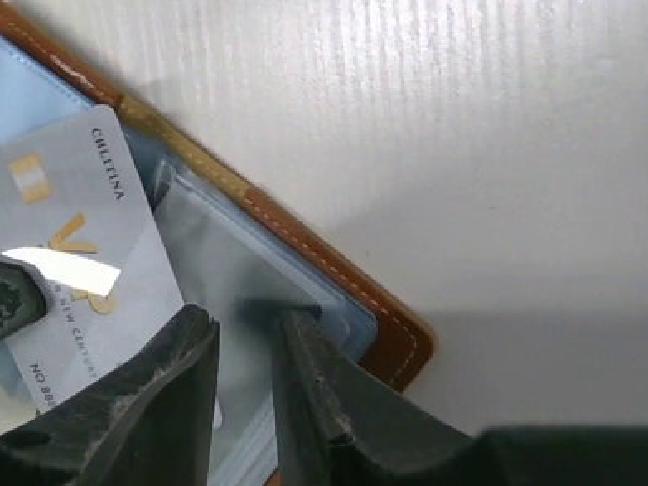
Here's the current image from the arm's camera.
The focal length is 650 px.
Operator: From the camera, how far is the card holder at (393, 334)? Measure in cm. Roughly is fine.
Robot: 14 centimetres.
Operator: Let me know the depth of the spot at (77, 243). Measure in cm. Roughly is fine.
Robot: 16 centimetres.
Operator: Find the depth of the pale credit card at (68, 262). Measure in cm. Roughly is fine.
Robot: 16 centimetres.
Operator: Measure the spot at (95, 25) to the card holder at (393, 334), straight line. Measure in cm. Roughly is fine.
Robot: 11 centimetres.
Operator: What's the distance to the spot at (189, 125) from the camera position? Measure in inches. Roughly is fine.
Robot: 6 inches.
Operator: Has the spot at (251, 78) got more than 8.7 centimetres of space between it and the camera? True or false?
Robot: True.
